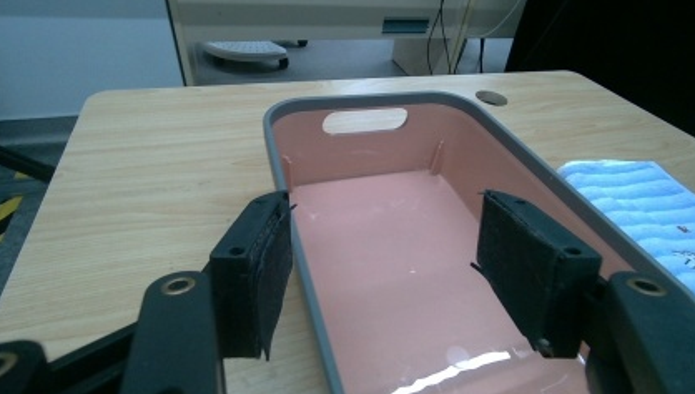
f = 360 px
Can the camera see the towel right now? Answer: yes
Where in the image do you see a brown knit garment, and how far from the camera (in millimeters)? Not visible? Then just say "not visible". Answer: not visible
